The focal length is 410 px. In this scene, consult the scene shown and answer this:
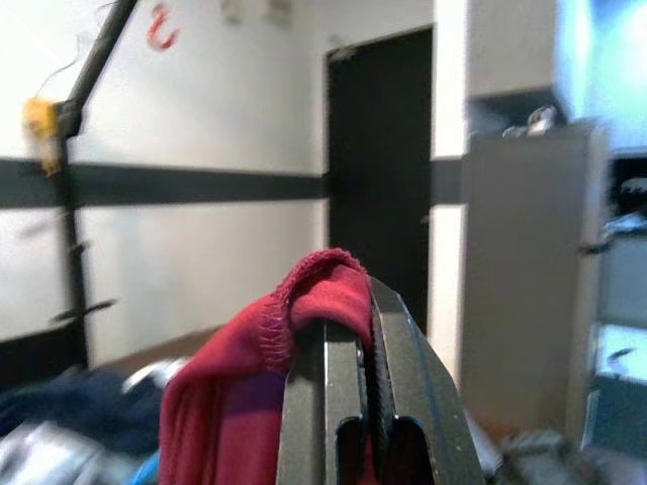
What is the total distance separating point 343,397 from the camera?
70 mm

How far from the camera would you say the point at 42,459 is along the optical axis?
14.22 inches

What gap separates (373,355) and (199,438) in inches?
2.19

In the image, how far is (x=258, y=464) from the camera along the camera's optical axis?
3.93 inches

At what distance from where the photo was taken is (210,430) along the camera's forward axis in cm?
10.6

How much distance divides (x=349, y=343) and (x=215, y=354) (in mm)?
34

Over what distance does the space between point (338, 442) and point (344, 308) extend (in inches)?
1.03

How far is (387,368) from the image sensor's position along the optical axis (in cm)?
7.4

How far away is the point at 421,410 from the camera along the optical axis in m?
0.069

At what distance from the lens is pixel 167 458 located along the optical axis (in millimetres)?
109

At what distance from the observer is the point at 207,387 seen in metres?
0.104

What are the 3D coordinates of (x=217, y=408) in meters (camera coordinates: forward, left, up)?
(0.105, 0.028, -0.044)

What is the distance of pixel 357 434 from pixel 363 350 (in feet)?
0.061

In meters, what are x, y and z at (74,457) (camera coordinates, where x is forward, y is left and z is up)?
(0.369, 0.226, -0.197)

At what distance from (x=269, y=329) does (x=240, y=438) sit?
0.117 feet

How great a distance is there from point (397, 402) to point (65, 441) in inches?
17.17

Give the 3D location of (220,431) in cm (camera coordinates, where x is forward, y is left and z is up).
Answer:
(10.5, 2.7, -5.0)

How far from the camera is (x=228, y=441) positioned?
0.104 meters
